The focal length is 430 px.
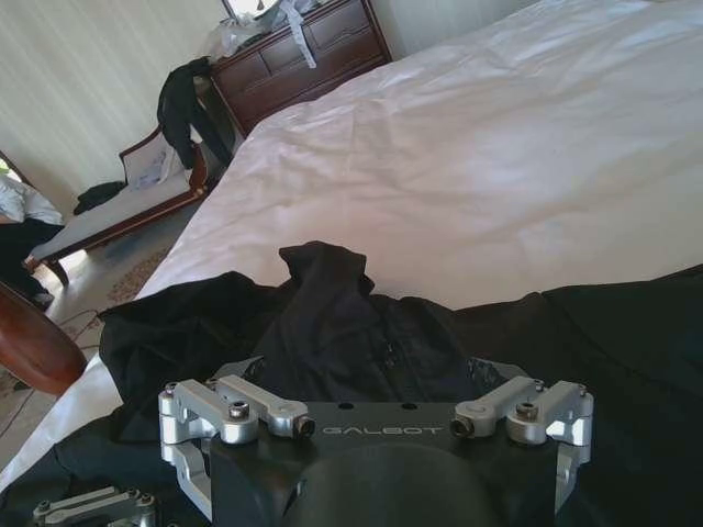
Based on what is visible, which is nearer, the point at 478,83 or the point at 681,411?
the point at 681,411

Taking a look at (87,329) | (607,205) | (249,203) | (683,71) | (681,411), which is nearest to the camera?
(681,411)

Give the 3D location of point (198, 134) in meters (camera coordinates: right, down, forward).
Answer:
(-0.959, -0.853, 2.771)

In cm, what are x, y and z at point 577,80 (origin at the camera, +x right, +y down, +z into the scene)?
(35.0, -28.2, 64.8)

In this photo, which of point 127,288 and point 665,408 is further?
point 127,288

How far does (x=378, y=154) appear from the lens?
30.18 inches

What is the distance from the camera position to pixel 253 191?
93.2 centimetres

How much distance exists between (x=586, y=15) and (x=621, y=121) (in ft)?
1.916

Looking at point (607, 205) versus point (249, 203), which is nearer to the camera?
point (607, 205)

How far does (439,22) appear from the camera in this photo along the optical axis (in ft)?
10.153

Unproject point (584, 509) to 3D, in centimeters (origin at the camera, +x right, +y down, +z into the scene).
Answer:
(12.3, 12.6, 22.0)

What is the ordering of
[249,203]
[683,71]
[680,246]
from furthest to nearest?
[249,203], [683,71], [680,246]

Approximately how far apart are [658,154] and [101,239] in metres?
3.626

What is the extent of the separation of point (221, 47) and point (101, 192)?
1.746 m

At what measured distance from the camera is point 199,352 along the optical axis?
396 mm

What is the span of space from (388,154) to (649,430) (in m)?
0.597

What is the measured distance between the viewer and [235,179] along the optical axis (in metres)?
1.109

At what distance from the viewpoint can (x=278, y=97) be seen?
2942 millimetres

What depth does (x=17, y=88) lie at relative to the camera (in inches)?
135.49

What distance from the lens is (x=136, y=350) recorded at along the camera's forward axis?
402mm

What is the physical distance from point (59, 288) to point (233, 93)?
218.9 centimetres

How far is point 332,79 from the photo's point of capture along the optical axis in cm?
287.0

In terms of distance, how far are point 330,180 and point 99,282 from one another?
10.017 ft
